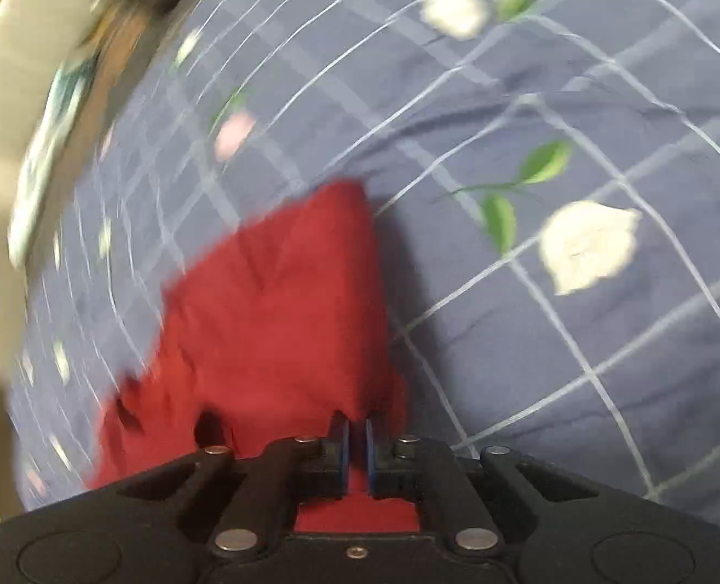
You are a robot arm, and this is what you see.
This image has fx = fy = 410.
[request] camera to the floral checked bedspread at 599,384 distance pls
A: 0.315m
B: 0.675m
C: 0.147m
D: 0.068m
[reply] C
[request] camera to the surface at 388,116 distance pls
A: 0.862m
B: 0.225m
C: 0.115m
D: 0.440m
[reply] B
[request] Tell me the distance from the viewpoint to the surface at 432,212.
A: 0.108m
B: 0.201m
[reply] B
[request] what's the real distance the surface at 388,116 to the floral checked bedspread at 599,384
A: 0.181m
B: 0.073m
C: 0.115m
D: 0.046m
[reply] A
